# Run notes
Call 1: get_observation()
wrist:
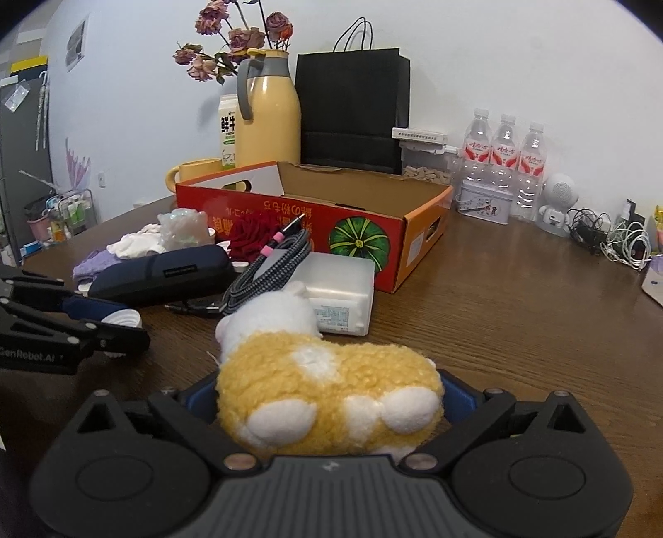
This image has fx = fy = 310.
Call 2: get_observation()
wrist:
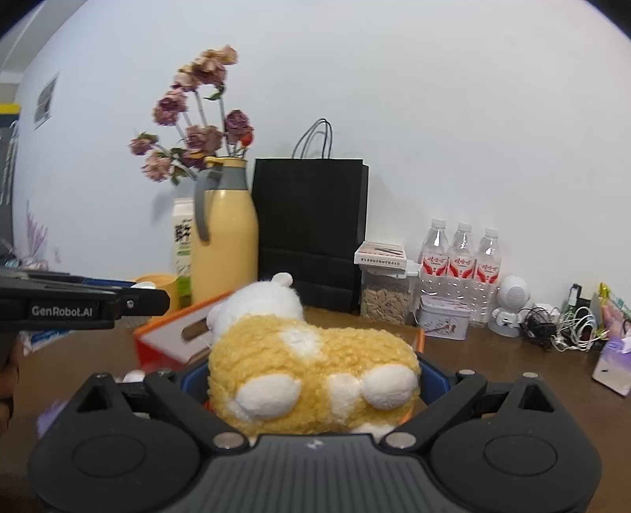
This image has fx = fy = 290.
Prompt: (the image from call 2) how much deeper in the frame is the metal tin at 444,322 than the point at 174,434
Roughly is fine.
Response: About 48 cm further away.

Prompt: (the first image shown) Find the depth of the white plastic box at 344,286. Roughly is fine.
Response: Roughly 21 cm from the viewpoint.

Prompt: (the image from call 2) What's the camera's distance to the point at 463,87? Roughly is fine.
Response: Close to 51 cm.

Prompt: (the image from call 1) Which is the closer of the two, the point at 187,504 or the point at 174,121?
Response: The point at 187,504 is closer to the camera.

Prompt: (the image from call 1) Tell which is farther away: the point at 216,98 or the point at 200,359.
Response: The more distant is the point at 216,98.

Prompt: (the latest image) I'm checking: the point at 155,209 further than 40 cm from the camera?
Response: Yes.

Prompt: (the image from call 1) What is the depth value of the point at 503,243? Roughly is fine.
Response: That's 42 cm.

